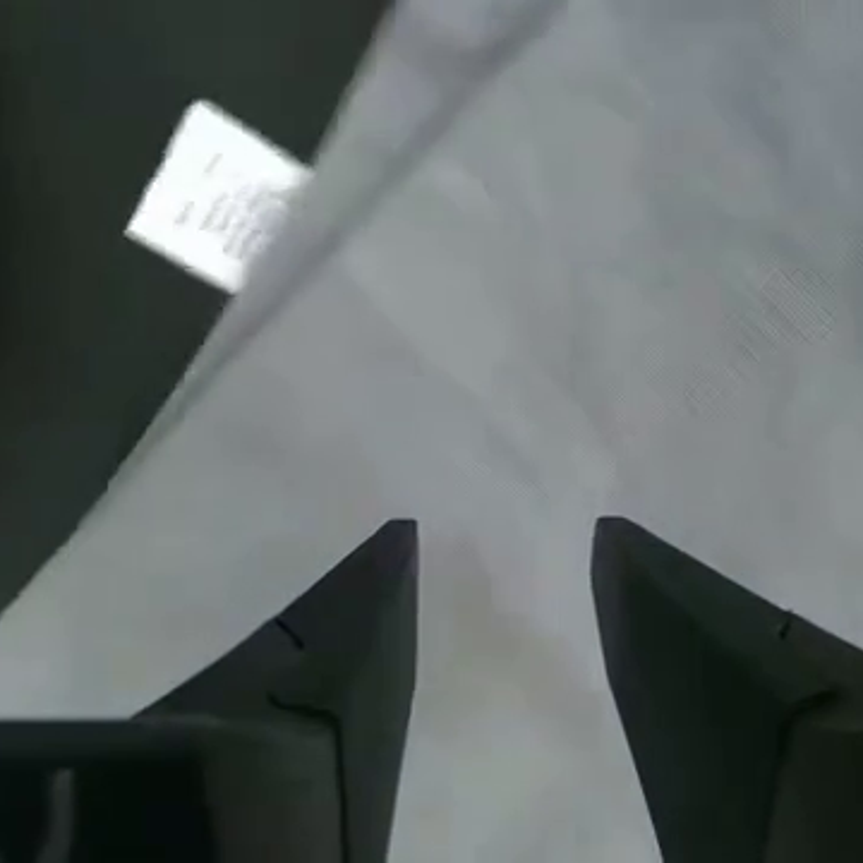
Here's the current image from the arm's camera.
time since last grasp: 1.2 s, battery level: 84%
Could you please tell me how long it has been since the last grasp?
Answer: It has been 1.2 s since the last grasp.
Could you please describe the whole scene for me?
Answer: A light grey, slightly wrinkled piece of fabric covers most of the view, with a small white tag sticking out from its edge over a dark surface. Two dark gripper fingers reach in from the bottom of the photo, spread apart over the fabric.
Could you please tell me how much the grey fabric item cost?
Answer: I'm sorry, but I can't tell its price from a photo.
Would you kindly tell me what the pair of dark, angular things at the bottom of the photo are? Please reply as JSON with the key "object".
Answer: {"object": "gripper fingers"}
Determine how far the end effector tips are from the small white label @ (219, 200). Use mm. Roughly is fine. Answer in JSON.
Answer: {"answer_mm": 86}
